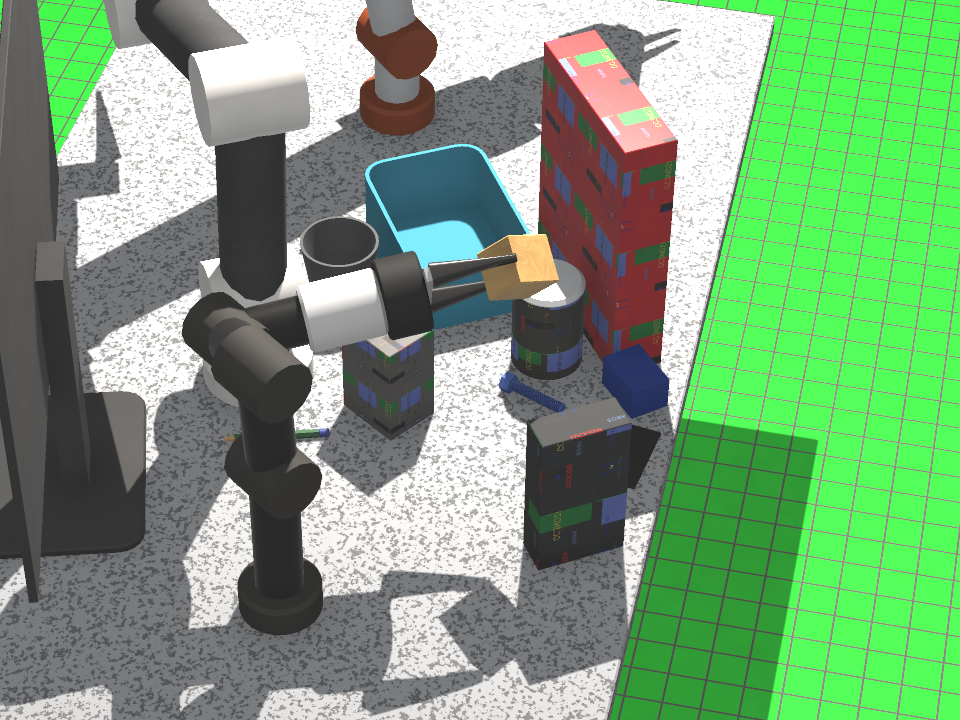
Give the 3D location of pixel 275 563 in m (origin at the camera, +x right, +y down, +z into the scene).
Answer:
(-0.187, 0.187, 2.424)

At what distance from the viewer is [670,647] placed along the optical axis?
3.359m

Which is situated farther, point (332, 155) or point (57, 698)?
point (332, 155)

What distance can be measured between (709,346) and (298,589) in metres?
1.424

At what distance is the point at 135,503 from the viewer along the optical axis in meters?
2.581

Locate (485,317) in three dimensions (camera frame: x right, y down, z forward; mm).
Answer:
(6, -45, 2799)

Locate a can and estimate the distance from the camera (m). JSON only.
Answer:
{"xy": [550, 327], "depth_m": 2.674}

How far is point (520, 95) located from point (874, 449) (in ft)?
2.784

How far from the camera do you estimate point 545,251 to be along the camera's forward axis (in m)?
2.454

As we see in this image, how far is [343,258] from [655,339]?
1.148ft

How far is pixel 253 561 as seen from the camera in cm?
249.4

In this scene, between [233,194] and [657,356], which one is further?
[657,356]

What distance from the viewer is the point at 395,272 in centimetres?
241.6

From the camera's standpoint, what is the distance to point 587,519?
2512 millimetres

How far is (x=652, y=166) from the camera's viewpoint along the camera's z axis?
256.1cm

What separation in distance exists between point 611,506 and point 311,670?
0.325 m

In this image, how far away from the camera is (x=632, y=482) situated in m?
2.622

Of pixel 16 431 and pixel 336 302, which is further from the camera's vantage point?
pixel 336 302
